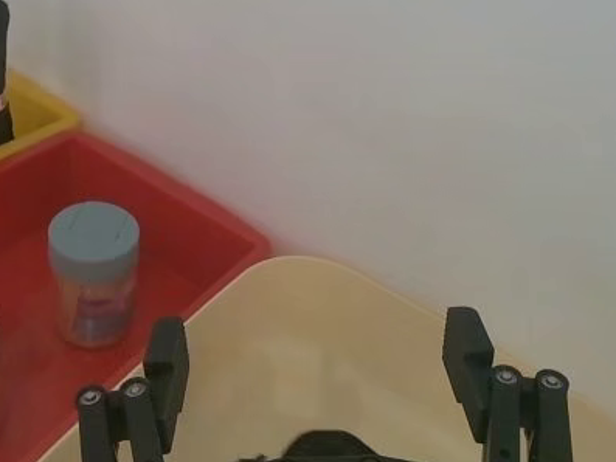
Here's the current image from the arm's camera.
pixel x=45, y=179 depth estimate (mm): 417
camera range to pixel x=221, y=61 (mm): 368
camera depth of pixel x=259, y=196 (mm): 402
sensor-to-pixel x=590, y=444 distance (mm): 343
Euclidean pixel x=259, y=196–pixel x=579, y=351 (mm): 210
3D distance between pixel x=110, y=400 and pixel x=221, y=61 (mm): 267
pixel x=110, y=400 distance from viewpoint (mm): 143
